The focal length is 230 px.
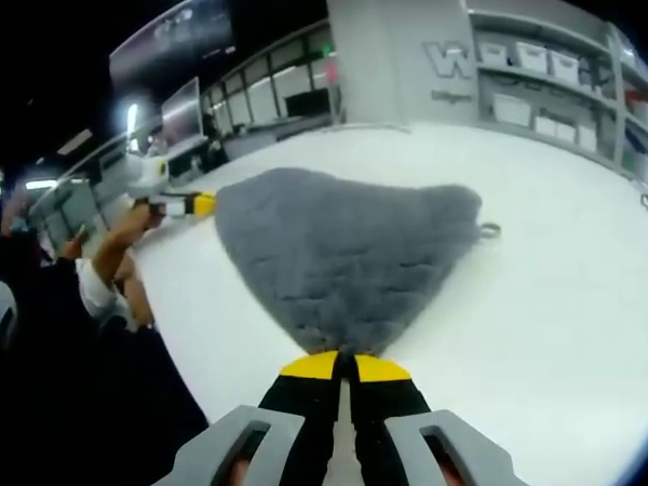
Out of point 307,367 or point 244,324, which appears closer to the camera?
point 307,367

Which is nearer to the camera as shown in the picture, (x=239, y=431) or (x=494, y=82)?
(x=239, y=431)

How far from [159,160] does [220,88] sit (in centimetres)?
621.1

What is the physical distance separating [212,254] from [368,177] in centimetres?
26.0

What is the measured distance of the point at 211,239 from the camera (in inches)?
11.12

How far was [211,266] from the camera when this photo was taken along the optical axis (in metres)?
0.229

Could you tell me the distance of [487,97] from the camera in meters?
1.577

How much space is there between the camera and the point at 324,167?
0.448m

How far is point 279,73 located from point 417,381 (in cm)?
484.4

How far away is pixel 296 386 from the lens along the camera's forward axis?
75mm

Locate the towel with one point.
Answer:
[346, 251]

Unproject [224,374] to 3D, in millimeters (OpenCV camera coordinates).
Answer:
(-67, 85, 122)

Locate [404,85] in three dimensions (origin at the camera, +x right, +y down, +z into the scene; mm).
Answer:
(933, -1908, 2161)

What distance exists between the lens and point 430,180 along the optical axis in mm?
313

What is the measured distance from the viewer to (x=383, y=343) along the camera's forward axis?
0.122 metres

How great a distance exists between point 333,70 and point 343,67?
0.142 metres

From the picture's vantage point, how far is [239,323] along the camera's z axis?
0.157 metres

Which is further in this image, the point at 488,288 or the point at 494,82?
the point at 494,82
